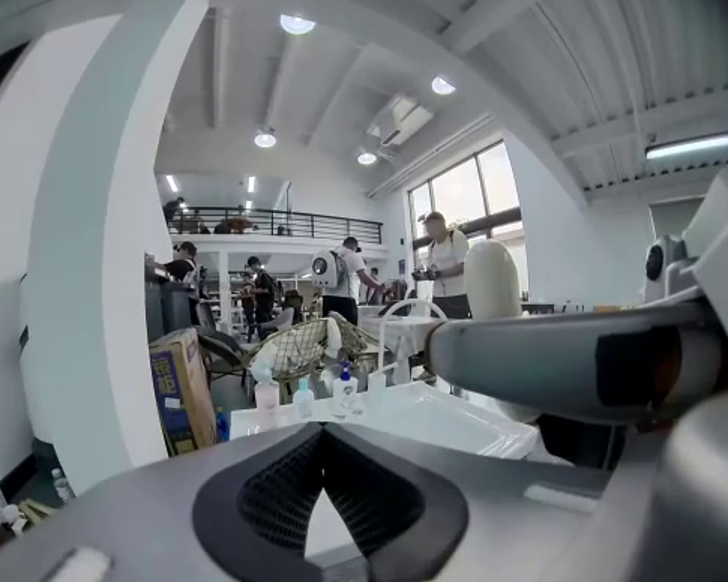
How far is the white basin at (440, 417) from me, looking through this camera?
A) 28 cm B) 66 cm C) 43 cm
B

How far is the soap at (305, 401) from me, looking through this camera?
A) 245 cm B) 154 cm C) 97 cm D) 61 cm
D

How far is point (206, 245) from me, looking through this camera?
A) 759 cm B) 524 cm
B

How far is point (263, 219) from me, looking through this camera?
A) 642 cm B) 1068 cm
A

How far is point (395, 177) from me, looking through this camera?
A) 2533 cm B) 1044 cm C) 670 cm D) 1626 cm
C

How far is point (421, 167) from me, looking through this camera?
A) 643 cm B) 389 cm
A

Please compute the straight-line distance between the white basin at (440, 417) and the soap at (305, 401).
A) 8 cm B) 43 cm C) 14 cm D) 25 cm
B

Between point (279, 104) and point (342, 186), what's closest to the camera?
A) point (279, 104) B) point (342, 186)
A

